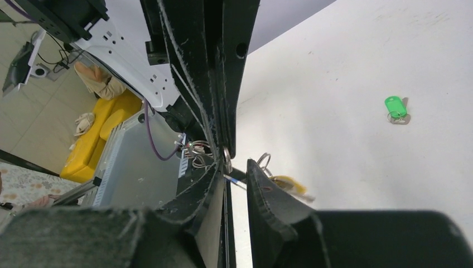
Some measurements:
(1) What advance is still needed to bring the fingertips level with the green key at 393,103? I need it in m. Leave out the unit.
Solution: 0.206
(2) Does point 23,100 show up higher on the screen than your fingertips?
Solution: yes
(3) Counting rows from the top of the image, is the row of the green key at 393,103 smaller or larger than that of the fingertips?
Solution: smaller
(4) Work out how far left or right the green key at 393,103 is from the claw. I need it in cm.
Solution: 25.5 right
